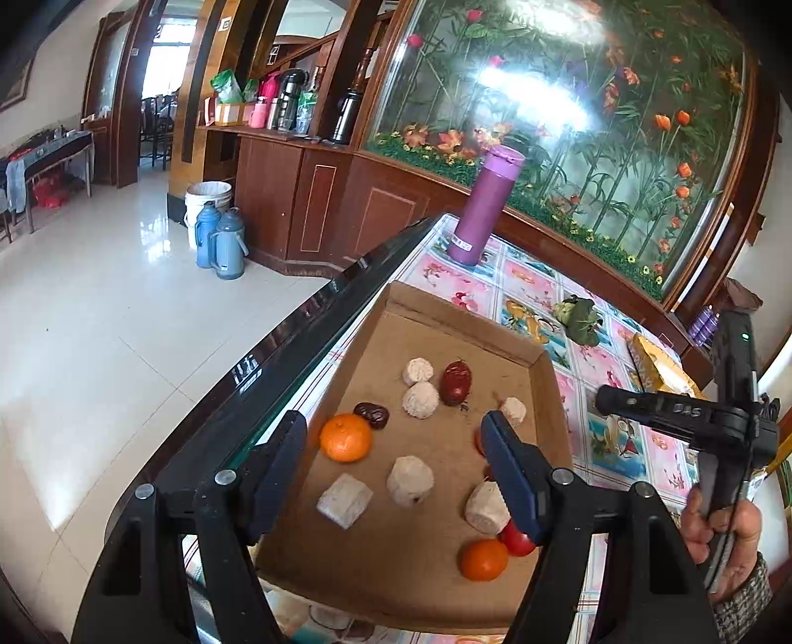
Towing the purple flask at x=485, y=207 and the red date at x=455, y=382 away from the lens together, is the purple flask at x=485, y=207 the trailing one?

No

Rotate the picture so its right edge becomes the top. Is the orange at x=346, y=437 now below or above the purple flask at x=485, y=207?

Below

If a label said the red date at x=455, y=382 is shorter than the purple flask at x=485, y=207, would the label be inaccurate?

No

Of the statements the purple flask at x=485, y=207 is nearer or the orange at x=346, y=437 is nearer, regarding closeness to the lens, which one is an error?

The purple flask is nearer

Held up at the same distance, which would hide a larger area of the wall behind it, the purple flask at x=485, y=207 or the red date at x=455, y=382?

The purple flask

